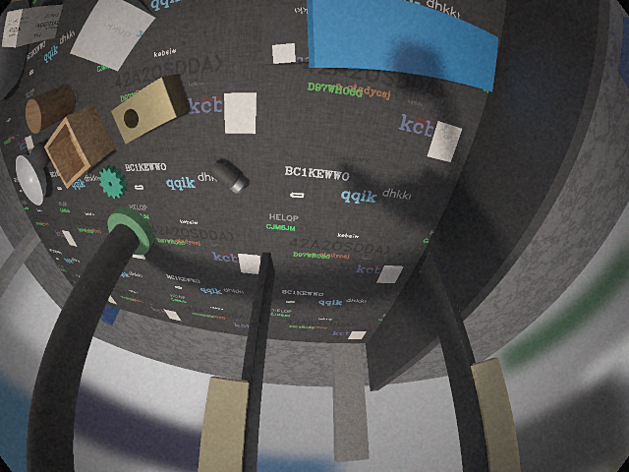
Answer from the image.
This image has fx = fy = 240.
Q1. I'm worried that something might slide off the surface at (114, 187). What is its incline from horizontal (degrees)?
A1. 3

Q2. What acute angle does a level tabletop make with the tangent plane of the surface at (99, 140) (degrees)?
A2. 90

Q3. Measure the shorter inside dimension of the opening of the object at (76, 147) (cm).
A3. 6.3

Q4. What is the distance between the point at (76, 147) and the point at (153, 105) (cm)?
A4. 19.5

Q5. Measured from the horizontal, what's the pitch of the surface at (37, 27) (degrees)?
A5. 90

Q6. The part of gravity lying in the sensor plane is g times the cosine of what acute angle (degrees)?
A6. 49

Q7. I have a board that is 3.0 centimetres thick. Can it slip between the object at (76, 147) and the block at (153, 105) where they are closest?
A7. yes

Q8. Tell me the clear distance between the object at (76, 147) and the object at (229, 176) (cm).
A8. 15.5

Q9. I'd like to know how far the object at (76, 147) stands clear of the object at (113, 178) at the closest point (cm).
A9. 1.3

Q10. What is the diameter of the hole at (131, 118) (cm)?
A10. 2.3

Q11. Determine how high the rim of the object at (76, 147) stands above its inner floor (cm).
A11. 4.7

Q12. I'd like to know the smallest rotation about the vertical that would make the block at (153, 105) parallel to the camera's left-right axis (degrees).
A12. 12

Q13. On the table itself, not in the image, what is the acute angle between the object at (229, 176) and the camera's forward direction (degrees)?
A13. 43

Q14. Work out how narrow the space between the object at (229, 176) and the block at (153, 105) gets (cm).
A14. 6.6

